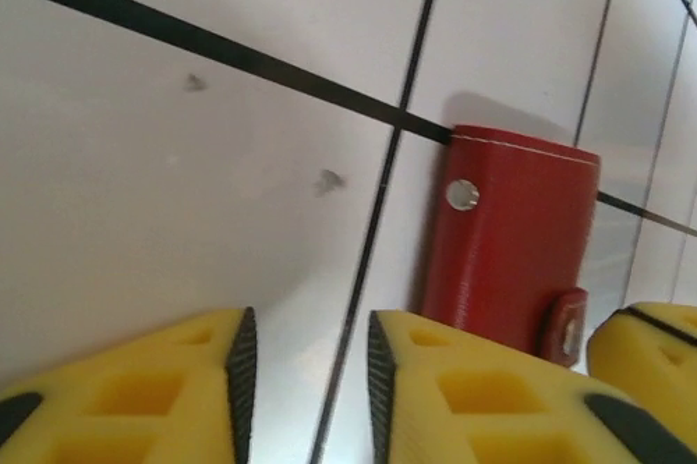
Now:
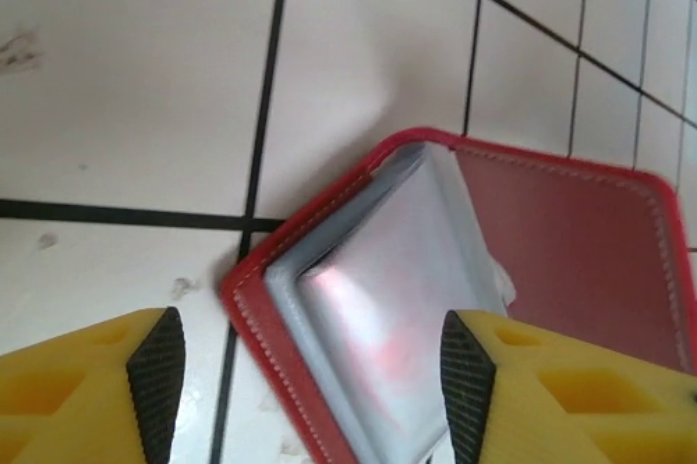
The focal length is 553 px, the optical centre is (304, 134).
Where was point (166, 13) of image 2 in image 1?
out of view
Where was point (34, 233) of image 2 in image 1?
[183, 69]
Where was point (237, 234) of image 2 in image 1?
[389, 129]
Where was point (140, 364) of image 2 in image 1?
on the gripper
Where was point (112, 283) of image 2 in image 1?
[260, 159]
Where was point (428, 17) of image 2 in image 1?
out of view
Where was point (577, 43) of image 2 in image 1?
out of view
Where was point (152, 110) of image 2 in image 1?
out of view
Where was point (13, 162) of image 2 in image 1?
out of view
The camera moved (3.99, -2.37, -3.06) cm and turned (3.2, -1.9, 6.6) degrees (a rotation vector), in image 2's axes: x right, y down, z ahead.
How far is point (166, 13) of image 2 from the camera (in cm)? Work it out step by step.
In image 1: out of view, so can't triangulate
Depth ~ 13.1 cm
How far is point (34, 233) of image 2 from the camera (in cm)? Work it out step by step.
In image 1: (183, 69)
Lens distortion: small
With the camera's turn undone = (183, 69) rotated by (-3.2, 1.9, -6.6) degrees = (198, 114)
Disparity in x = 198 - 34 = 164 px
Pixels from centre = 198 - 304 = -106 px
Depth = (focal length * move right - pixels from centre * move ahead) / disparity = (553 * 3.99 - (-106) * (-3.06)) / 164 = (2206.47 - 324.36) / 164 = 1882.11 / 164 = 11.5 cm
